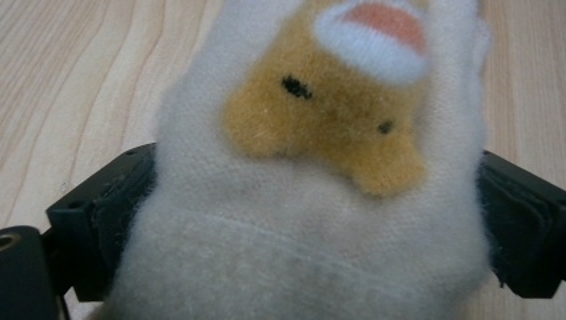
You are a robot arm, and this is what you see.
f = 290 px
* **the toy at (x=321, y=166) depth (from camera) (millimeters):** 53
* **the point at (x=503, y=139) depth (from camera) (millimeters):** 107
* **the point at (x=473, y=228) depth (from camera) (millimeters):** 57
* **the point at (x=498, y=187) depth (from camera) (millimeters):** 66
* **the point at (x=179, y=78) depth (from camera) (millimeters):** 115
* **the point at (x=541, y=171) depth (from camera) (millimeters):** 103
